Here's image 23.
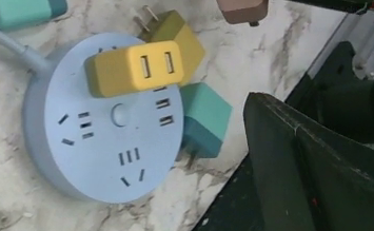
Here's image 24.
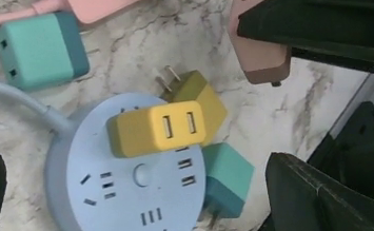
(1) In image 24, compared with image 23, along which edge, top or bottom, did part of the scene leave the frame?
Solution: Bottom
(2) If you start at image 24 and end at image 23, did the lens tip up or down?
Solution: Down
